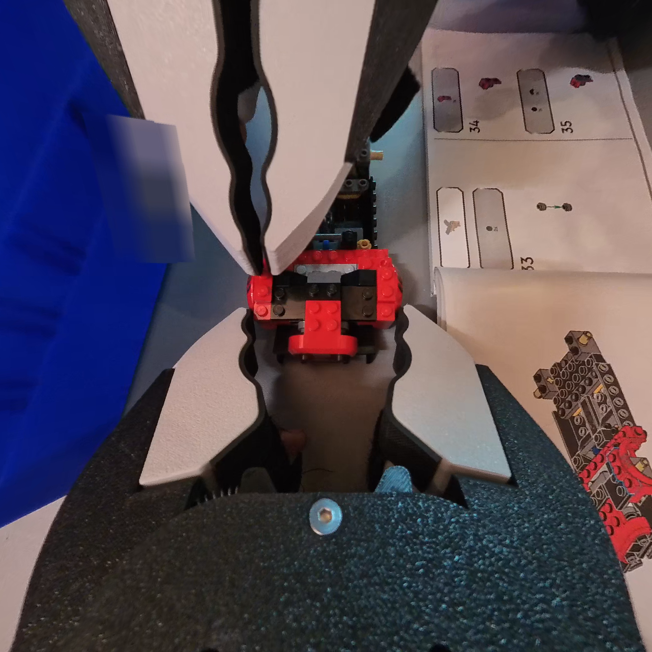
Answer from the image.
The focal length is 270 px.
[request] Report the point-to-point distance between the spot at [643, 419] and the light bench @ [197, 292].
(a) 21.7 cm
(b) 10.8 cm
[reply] (a) 21.7 cm
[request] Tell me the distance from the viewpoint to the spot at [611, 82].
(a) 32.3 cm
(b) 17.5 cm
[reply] (b) 17.5 cm
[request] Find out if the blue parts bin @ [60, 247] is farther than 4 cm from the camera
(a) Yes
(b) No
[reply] (a) Yes
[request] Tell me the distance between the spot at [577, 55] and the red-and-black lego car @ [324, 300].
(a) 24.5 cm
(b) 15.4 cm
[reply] (a) 24.5 cm
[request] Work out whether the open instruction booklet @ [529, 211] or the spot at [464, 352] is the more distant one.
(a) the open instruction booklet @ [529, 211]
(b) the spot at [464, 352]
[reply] (a) the open instruction booklet @ [529, 211]
